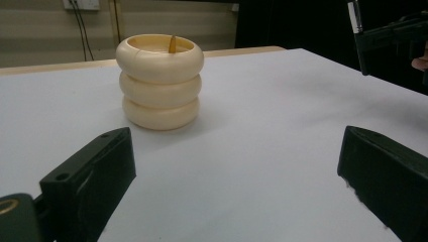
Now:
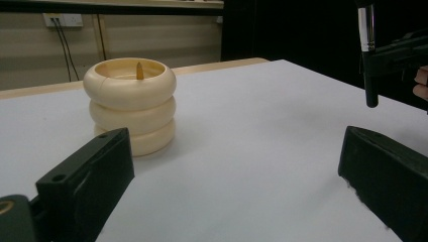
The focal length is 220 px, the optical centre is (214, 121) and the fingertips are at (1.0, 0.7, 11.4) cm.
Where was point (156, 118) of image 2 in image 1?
[183, 94]
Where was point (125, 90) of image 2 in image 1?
[157, 62]
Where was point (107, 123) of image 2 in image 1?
[137, 96]
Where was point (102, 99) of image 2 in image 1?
[134, 71]
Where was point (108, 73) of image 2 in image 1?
[137, 48]
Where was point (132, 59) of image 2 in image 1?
[160, 36]
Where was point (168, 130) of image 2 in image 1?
[192, 107]
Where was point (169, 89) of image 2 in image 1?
[197, 65]
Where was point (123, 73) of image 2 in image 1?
[152, 49]
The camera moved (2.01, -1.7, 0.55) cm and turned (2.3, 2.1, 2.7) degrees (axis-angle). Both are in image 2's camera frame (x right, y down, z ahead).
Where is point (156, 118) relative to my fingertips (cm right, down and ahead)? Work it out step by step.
Same point in image 1: (183, 94)
Lens distortion: small
Corrected for the turn = (183, 94) rotated by (-2.3, -2.1, -2.7) degrees = (174, 104)
Parallax in x = 174 - 156 = 18 px
Pixels from centre = 174 - 214 = -40 px
Depth = (focal length * move right - pixels from centre * move ahead) / parallax = (220 * 2.01 - (-40) * 0.55) / 18 = (442.2 - (-22)) / 18 = 464.2 / 18 = 25.8 cm
Right of the camera = (x - centre x) * depth / focal length = (156 - 214) * 25.8 / 220 = -6.8 cm
Down from the camera = (y - centre y) * depth / focal length = (118 - 121) * 25.8 / 220 = -0.4 cm
From the fingertips = (right, down, depth) - fingertips = (-6.8, -0.4, 25.8) - (1.0, 0.7, 11.4) = (-7.8, -1.1, 14.4) cm
If I closed now, would that point be between the fingertips? no
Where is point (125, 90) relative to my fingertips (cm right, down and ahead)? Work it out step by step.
Same point in image 1: (157, 62)
Lens distortion: small
Corrected for the turn = (157, 62) rotated by (-2.3, -2.1, -2.7) degrees = (146, 74)
Parallax in x = 146 - 125 = 21 px
Pixels from centre = 146 - 214 = -68 px
Depth = (focal length * move right - pixels from centre * move ahead) / parallax = (220 * 2.01 - (-68) * 0.55) / 21 = (442.2 - (-37.4)) / 21 = 479.6 / 21 = 22.8 cm
Right of the camera = (x - centre x) * depth / focal length = (125 - 214) * 22.8 / 220 = -9.2 cm
Down from the camera = (y - centre y) * depth / focal length = (90 - 121) * 22.8 / 220 = -3.2 cm
From the fingertips = (right, down, depth) - fingertips = (-9.2, -3.2, 22.8) - (1.0, 0.7, 11.4) = (-10.2, -3.9, 11.4) cm
If I closed now, would that point be between the fingertips? no
